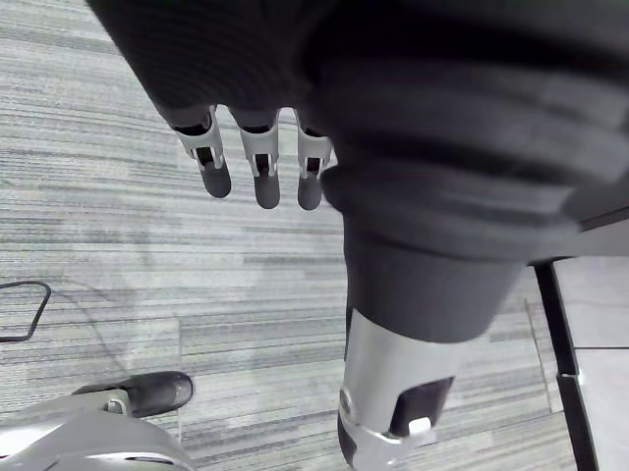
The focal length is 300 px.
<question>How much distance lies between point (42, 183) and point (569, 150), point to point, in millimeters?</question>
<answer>approx. 761 millimeters</answer>
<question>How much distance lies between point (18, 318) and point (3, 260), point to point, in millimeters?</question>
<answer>approx. 104 millimeters</answer>
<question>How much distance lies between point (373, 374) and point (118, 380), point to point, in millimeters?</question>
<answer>approx. 610 millimeters</answer>
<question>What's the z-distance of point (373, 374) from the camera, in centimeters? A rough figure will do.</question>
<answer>approx. 7 centimeters</answer>
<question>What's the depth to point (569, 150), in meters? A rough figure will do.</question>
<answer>approx. 0.05 meters</answer>
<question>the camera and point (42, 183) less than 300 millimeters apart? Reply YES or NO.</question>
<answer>NO</answer>
